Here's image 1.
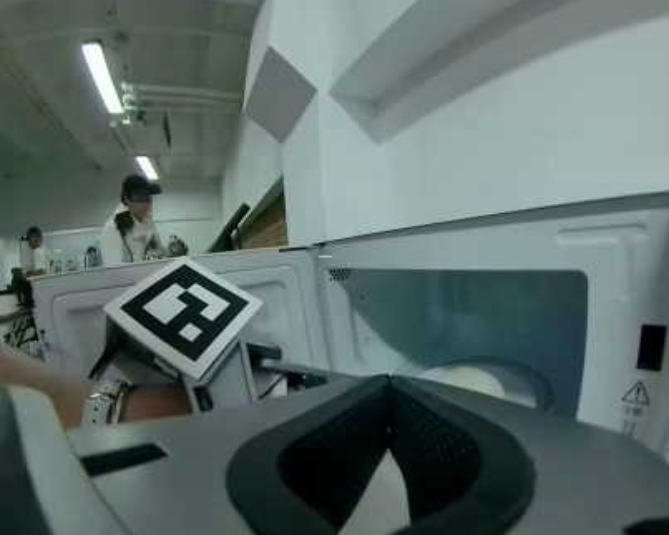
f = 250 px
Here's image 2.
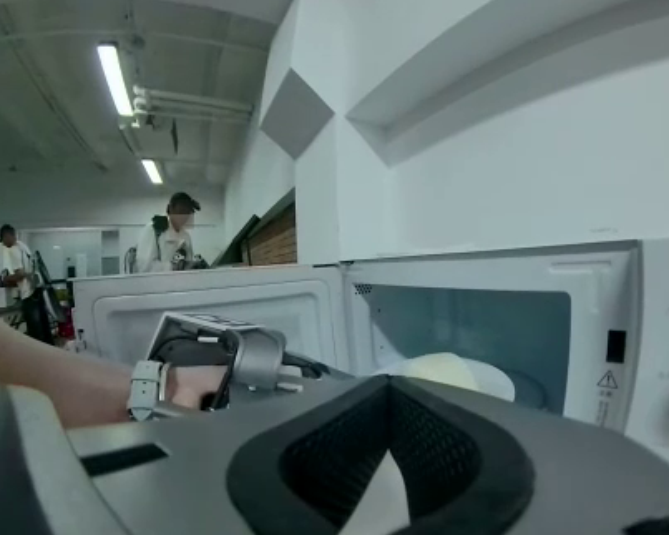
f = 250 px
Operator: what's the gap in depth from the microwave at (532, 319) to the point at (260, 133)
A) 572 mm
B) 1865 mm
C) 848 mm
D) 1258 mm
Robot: B
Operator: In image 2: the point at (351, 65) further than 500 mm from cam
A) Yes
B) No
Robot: A
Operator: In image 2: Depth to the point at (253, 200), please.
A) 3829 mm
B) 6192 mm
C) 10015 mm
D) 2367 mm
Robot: D
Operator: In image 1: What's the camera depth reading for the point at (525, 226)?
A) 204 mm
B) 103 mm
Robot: B
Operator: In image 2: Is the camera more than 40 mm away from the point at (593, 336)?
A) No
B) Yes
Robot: B
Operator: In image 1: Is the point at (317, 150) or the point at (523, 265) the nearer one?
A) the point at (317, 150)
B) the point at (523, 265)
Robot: B
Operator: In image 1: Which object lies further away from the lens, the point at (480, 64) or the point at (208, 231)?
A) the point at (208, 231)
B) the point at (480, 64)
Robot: A
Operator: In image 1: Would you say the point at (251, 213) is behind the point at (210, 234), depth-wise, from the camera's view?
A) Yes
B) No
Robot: B
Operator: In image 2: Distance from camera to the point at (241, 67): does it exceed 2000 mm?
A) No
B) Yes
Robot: B
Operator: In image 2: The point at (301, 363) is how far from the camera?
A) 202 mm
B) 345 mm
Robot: A
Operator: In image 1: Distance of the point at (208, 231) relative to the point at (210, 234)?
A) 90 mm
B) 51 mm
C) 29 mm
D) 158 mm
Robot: A
